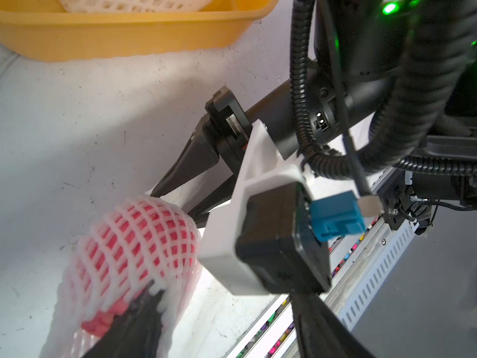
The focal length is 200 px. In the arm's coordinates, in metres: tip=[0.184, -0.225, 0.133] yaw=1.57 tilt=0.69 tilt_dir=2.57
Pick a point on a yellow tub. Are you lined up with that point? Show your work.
Yellow tub: pixel (34, 27)
Spot straight below the gripper: (184, 241)
Offset right in the picture ~ -0.099 m
Offset up in the picture ~ 0.130 m
Picture right, in the arm's axes = (cos(yaw), sin(yaw)) = (cos(1.57), sin(1.57)) = (0.001, 1.000)
Picture up, in the arm's axes = (-sin(yaw), cos(yaw)) = (-1.000, 0.001)
Move = offset right * picture right + offset up * picture up = -0.099 * (0.001, 1.000) + 0.130 * (-1.000, 0.001) = (-0.130, -0.099) m
Target = tip + move = (0.184, -0.225) + (-0.130, -0.099) = (0.054, -0.324) m
Distance to move = sqrt((-0.130)**2 + (-0.099)**2) = 0.163 m
Lined up (within 0.02 m)? 0.163 >= 0.02, so no
